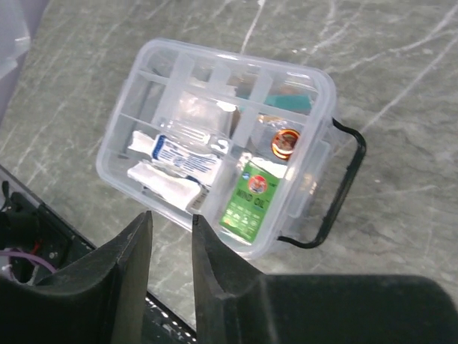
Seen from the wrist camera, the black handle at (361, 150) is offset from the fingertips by 0.152 m to the right.
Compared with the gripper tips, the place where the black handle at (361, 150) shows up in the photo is higher.
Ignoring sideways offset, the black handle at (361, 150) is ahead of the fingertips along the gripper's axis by 0.109 m.
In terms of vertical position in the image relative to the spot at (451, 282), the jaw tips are further up.
